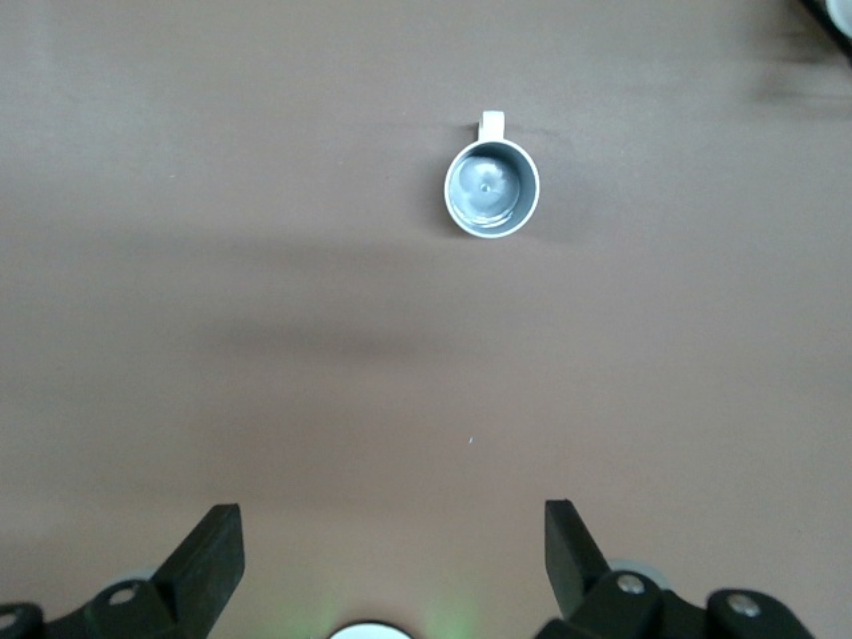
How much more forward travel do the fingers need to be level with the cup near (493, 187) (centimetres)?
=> 38.7 centimetres or so.
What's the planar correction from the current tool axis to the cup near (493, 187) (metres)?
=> It's 0.080 metres to the right and 0.155 metres up in the gripper's frame.
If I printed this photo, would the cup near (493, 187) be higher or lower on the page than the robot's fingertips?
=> The cup near (493, 187) is higher in the photo.
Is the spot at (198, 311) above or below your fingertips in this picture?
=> In the picture, the spot at (198, 311) is above the fingertips.
